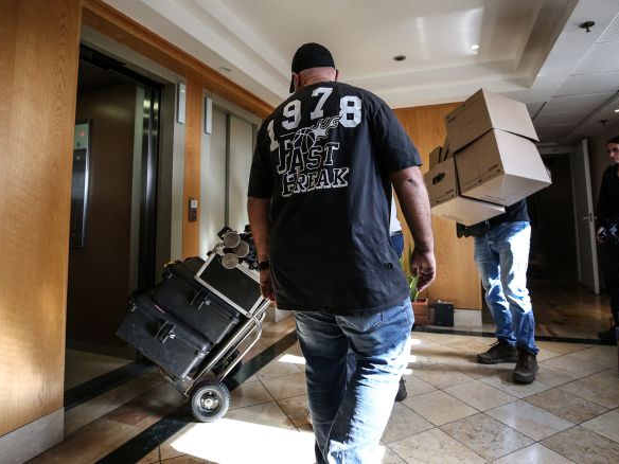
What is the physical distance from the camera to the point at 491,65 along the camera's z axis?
3.46m

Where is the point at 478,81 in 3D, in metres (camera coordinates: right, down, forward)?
(1.82, -1.62, 3.58)

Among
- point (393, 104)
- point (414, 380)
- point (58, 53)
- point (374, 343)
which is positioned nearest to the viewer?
point (374, 343)

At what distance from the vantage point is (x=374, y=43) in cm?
314

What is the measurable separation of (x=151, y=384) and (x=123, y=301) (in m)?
0.82

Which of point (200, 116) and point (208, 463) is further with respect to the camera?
point (200, 116)

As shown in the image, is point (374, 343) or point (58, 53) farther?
point (58, 53)

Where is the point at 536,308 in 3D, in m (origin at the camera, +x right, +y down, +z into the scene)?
(2.81, 0.94, 4.09)

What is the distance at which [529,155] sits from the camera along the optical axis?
5.93 ft

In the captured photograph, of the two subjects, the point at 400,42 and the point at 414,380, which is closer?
the point at 414,380

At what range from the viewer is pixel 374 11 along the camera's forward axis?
264cm

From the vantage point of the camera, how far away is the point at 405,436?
1533mm

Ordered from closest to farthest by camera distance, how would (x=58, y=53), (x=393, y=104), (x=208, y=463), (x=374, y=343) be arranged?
(x=374, y=343)
(x=208, y=463)
(x=58, y=53)
(x=393, y=104)

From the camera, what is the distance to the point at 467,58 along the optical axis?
3395 mm

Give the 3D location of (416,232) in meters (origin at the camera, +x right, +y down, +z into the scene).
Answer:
(0.31, 0.00, 0.97)

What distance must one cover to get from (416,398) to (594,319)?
287cm

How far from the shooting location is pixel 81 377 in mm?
2359

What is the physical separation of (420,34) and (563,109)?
2426mm

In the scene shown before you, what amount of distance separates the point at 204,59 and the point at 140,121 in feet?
2.38

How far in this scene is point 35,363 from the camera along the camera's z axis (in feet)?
5.03

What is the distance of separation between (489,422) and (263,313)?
125 centimetres

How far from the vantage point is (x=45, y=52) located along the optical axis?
1.60 metres

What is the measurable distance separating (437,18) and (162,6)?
2.07 metres
